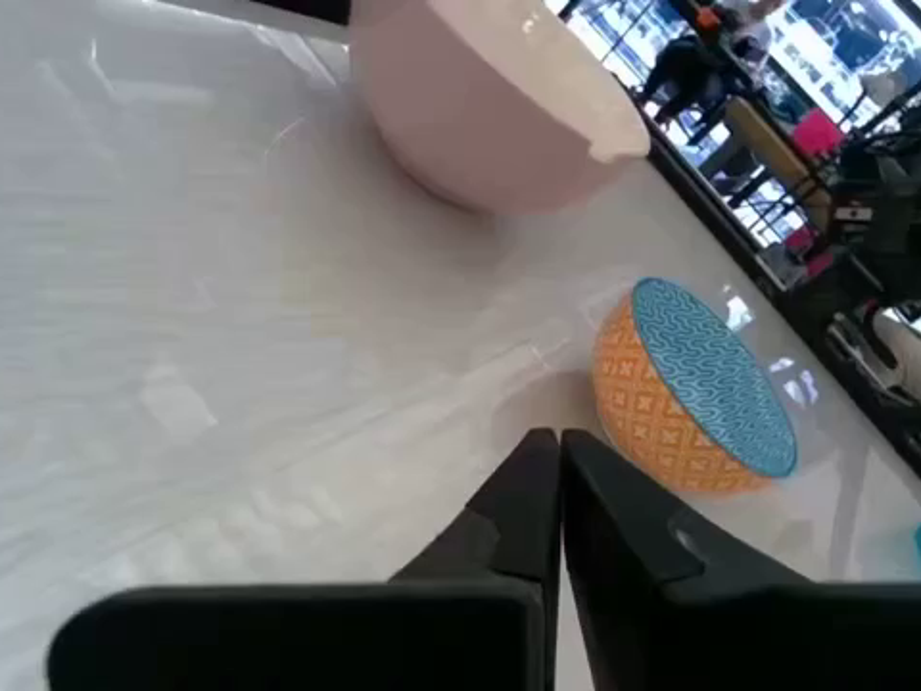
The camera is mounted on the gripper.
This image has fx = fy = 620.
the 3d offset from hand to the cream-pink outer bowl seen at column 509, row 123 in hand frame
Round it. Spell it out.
left: one centimetre, up: six centimetres and forward: nineteen centimetres
